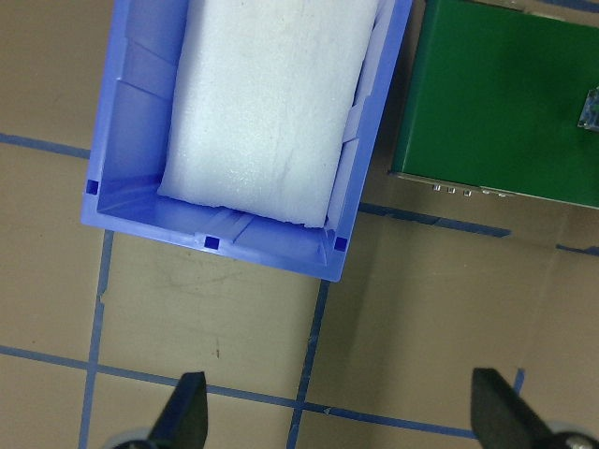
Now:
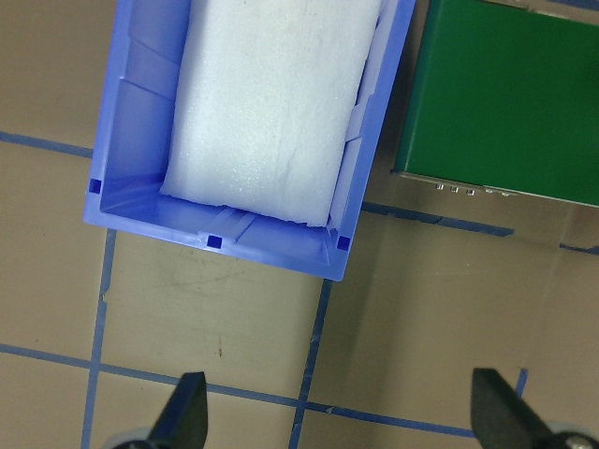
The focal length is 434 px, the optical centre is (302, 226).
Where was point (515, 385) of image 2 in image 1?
[513, 385]
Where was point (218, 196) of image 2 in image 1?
[215, 197]
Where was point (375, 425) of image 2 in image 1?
[373, 425]
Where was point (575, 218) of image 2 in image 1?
[571, 219]
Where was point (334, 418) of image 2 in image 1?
[332, 419]
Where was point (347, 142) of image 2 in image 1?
[345, 143]
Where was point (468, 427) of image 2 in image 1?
[467, 428]
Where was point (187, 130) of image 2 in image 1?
[185, 131]
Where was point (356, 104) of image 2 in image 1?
[353, 105]
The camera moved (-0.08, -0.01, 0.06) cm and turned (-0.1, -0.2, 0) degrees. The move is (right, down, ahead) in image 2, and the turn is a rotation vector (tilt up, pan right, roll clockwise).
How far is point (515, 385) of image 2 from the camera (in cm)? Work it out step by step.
Same point in image 1: (513, 385)
Lens distortion: small
With the camera's turn undone = (513, 385) rotated by (0.1, 0.2, 0) degrees = (515, 384)
Shift in y = 384 − 385 = -1 px, too small to triangulate
Estimated depth ≈ 49.3 cm
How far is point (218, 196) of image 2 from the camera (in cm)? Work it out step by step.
Same point in image 1: (215, 197)
Lens distortion: small
With the camera's turn undone = (215, 197) rotated by (0.1, 0.2, 0) degrees = (217, 196)
Shift in x = 217 − 218 = -1 px, too small to triangulate
Estimated depth ≈ 42.3 cm
